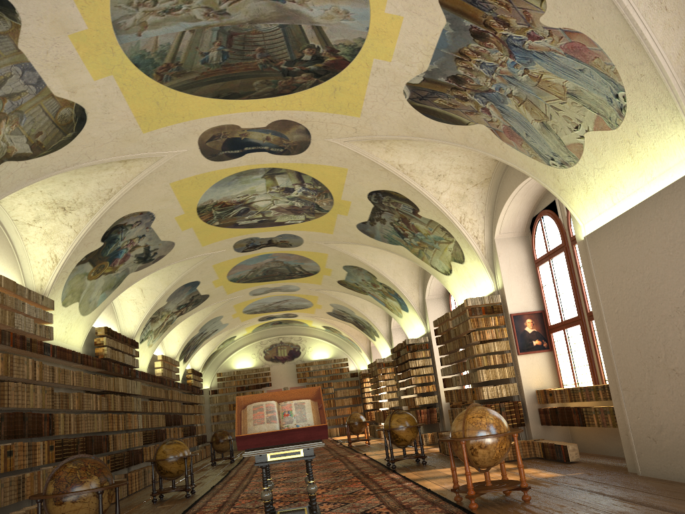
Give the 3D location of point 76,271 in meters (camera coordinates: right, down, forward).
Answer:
(-6.49, 0.06, 14.49)

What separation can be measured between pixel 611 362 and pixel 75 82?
9814 mm

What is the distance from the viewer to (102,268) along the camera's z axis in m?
15.6

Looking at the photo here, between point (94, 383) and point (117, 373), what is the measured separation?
96.4 inches

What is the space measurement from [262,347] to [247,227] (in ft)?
70.9

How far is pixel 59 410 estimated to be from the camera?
13.9 metres

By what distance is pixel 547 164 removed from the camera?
10.3 m

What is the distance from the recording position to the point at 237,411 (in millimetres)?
8367

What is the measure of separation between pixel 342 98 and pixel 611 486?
314 inches

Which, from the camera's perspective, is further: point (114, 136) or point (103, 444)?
point (103, 444)

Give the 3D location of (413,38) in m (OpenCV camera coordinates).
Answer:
(1.10, -3.58, 9.21)

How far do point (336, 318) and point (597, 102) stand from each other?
87.5ft

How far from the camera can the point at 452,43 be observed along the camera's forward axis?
9051 millimetres

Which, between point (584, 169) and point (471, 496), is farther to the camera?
point (584, 169)

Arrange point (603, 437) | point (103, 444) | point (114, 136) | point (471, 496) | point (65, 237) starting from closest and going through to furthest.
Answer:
point (471, 496) < point (114, 136) < point (603, 437) < point (65, 237) < point (103, 444)

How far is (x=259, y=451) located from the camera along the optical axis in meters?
8.04

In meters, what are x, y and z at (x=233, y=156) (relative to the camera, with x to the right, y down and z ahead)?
(-2.48, -2.56, 13.55)

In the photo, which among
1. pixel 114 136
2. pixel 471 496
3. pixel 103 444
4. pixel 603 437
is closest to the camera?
pixel 471 496

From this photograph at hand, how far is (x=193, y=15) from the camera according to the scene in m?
8.73

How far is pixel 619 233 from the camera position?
30.5ft

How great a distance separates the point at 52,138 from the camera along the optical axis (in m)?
10.1

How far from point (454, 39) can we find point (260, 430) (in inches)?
251

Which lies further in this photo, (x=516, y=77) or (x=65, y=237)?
(x=65, y=237)
